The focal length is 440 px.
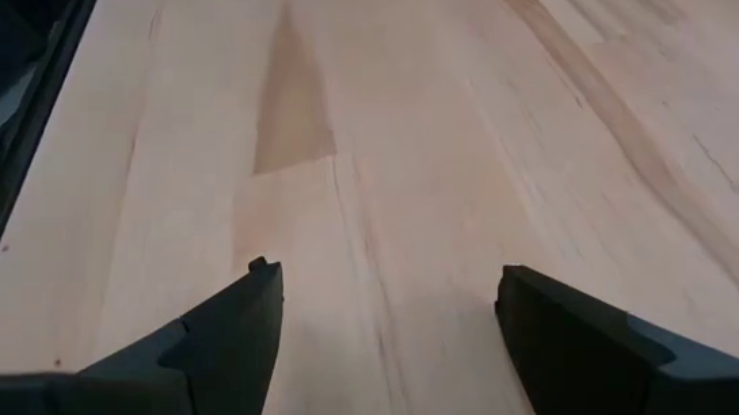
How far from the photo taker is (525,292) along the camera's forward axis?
0.09 m

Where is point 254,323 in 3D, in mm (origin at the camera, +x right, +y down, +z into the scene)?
(-22, 22, 81)

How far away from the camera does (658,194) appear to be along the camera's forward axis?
117 mm

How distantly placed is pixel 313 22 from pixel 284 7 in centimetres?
2.5

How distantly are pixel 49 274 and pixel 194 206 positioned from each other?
5.2 centimetres

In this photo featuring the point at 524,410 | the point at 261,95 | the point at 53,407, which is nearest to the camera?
the point at 53,407

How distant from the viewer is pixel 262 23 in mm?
207

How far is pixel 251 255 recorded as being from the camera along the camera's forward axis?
0.431 ft

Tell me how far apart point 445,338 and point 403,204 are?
0.04 metres

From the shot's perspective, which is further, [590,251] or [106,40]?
[106,40]

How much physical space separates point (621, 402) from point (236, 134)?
14.3cm

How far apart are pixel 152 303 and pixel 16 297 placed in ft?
0.17

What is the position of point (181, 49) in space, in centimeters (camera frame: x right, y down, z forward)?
(-9.2, -7.7, 20.9)

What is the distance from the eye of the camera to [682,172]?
11.9 centimetres

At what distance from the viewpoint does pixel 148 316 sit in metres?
0.13

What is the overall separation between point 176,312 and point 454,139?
99 mm

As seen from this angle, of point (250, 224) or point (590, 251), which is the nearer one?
point (590, 251)

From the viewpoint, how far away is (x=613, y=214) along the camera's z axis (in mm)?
117

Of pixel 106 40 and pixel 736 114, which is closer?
pixel 736 114

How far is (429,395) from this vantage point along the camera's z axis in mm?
100

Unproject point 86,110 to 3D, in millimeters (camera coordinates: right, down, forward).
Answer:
(-129, -44, 194)

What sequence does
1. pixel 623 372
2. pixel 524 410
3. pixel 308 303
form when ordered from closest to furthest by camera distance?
pixel 623 372 < pixel 524 410 < pixel 308 303

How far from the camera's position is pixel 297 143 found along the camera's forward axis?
0.507ft
